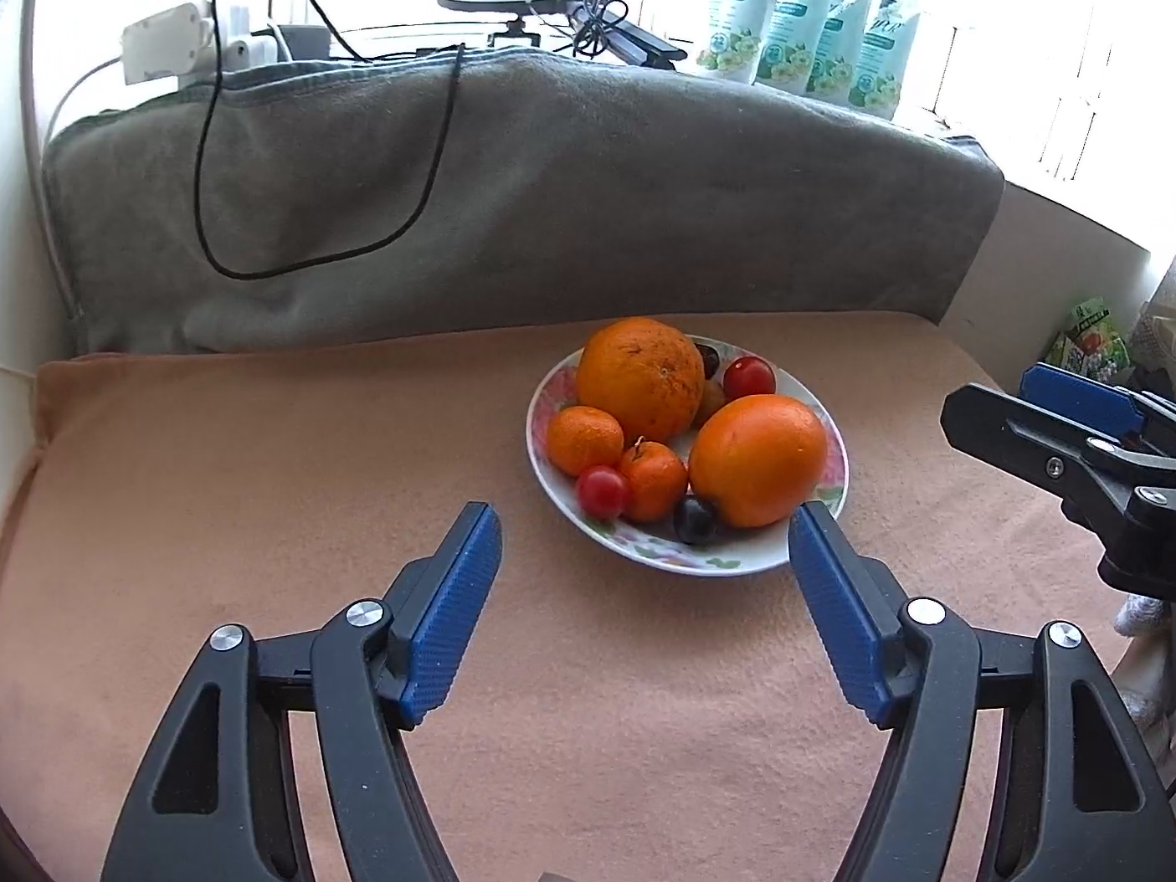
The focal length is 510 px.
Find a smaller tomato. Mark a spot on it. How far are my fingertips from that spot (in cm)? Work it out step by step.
Where the fingertips would meet: pixel (645, 509), depth ≈ 13.1 cm
Smaller tomato: pixel (746, 376), depth ≈ 30.5 cm
Ahead = object depth − fingertip depth = 30.5 − 13.1 = 17.4 cm
Right of the fingertips ≈ 6.0 cm
Down from the fingertips ≈ -3.4 cm
Straight-line distance = √(ahead² + right² + down²) = √(17.4² + 6.0² + (-3.4)²) = 18.7 cm
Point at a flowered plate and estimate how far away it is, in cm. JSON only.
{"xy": [741, 550], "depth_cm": 23.3}
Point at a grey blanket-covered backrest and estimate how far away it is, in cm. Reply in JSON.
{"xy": [593, 191], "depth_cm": 29.4}
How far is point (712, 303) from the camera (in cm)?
39.7
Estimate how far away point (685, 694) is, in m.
0.19
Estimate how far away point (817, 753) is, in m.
0.17
